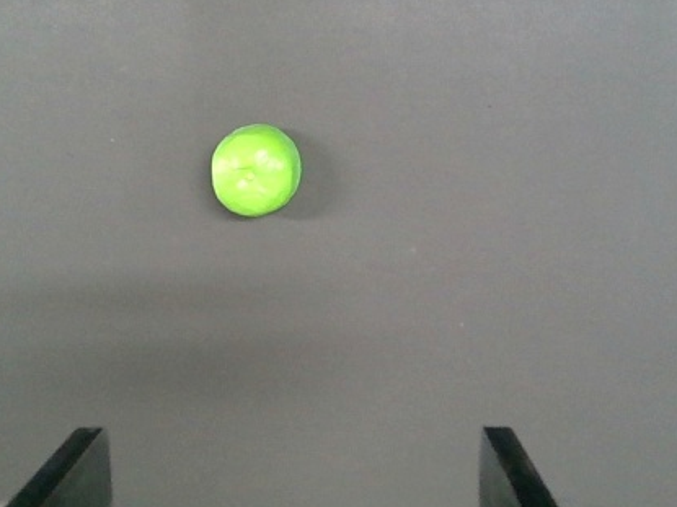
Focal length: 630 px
Q: Hey, how wide's the round green apple located at (256, 163)? Use cm. No need to be exact. Just the number.
A: 7
Q: Give the depth of the round green apple located at (256, 163) relative to the camera. Use cm. No need to be exact. Just the number.
A: 50
